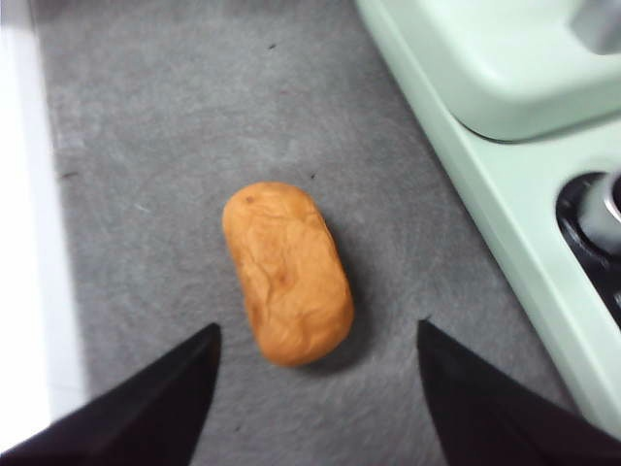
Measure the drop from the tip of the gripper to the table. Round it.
About 10 cm
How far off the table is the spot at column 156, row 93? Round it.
About 0 cm
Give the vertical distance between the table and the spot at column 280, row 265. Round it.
About 5 cm
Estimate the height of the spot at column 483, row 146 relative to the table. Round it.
About 6 cm
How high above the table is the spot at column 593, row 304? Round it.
About 6 cm
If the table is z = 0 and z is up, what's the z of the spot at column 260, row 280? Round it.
About 5 cm
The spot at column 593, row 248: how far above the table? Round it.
About 6 cm
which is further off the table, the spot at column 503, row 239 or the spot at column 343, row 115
The spot at column 503, row 239
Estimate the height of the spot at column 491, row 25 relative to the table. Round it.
About 9 cm
